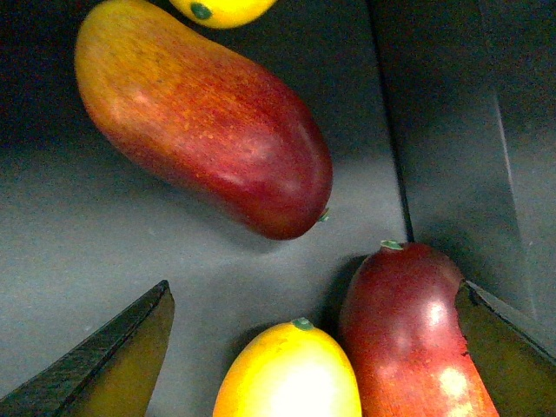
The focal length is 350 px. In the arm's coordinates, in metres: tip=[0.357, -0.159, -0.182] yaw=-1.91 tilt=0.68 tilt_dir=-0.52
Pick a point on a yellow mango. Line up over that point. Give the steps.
Yellow mango: at (291, 374)
Going straight down, the gripper lands at: (272, 278)
Error right in the image ≈ 0.001 m
Error up in the image ≈ -0.031 m
Image right, in the arm's axes = (cos(yaw), sin(yaw)) = (cos(-1.91), sin(-1.91)) = (-0.333, -0.943)
Image up, in the arm's axes = (-sin(yaw), cos(yaw)) = (0.943, -0.333)
Move = error right × image right + error up × image up = 0.001 × (-0.333, -0.943) + (-0.031) × (0.943, -0.333) = (-0.030, 0.009) m
Target = tip + move = (0.357, -0.159) + (-0.030, 0.009) = (0.327, -0.150) m
Distance to move = √((-0.030)² + 0.009²) = 0.031 m
Lined up before moving (within 0.02 m)? 0.031 ≥ 0.02, so no
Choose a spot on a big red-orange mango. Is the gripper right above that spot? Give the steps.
Big red-orange mango: at (209, 121)
Going straight down, the gripper lands at: (272, 278)
Error right in the image ≈ -0.030 m
Error up in the image ≈ 0.055 m
Image right, in the arm's axes = (cos(yaw), sin(yaw)) = (cos(-1.91), sin(-1.91)) = (-0.333, -0.943)
Image up, in the arm's axes = (-sin(yaw), cos(yaw)) = (0.943, -0.333)
Move = error right × image right + error up × image up = -0.030 × (-0.333, -0.943) + 0.055 × (0.943, -0.333) = (0.062, 0.010) m
Target = tip + move = (0.357, -0.159) + (0.062, 0.010) = (0.419, -0.149) m
Distance to move = √(0.062² + 0.010²) = 0.063 m
Lined up (within 0.02 m)? 0.063 ≥ 0.02, so no
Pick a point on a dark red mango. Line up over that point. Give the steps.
Dark red mango: at (408, 331)
Going straight down, the gripper lands at: (272, 278)
Error right in the image ≈ 0.046 m
Error up in the image ≈ -0.018 m
Image right, in the arm's axes = (cos(yaw), sin(yaw)) = (cos(-1.91), sin(-1.91)) = (-0.333, -0.943)
Image up, in the arm's axes = (-sin(yaw), cos(yaw)) = (0.943, -0.333)
Move = error right × image right + error up × image up = 0.046 × (-0.333, -0.943) + (-0.018) × (0.943, -0.333) = (-0.032, -0.037) m
Target = tip + move = (0.357, -0.159) + (-0.032, -0.037) = (0.325, -0.196) m
Distance to move = √((-0.032)² + (-0.037)²) = 0.049 m
Lined up before moving (within 0.02 m)? 0.049 ≥ 0.02, so no
